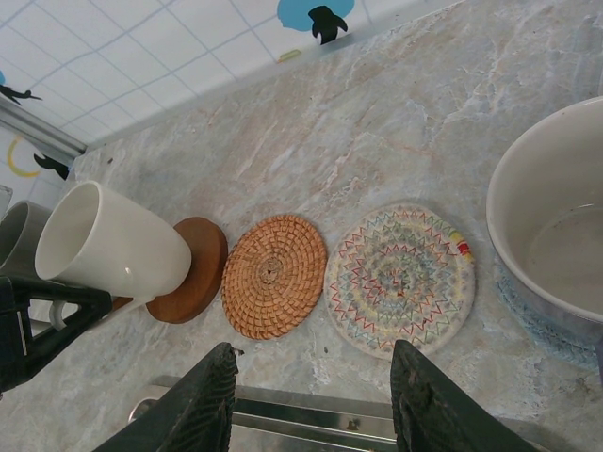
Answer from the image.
(1) Tell me whether the jaws would still fall short of the coloured woven coaster located at x=400, y=278 once pushed 7cm along their axis. (Y/N)
Solution: Y
(2) The white cup and the round wooden coaster located at x=196, y=268, which one is more close to the robot fingers?
Solution: The white cup
(3) Is the separation between the grey bowl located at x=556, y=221 and the tool tip below 40cm? (Y/N)
Solution: Y
(4) Are the gripper and the woven rattan coaster located at x=273, y=275 aligned to within 4cm? (Y/N)
Solution: N
(5) Estimate how far from the lens the woven rattan coaster located at x=273, y=275 is.
Solution: 30.7cm
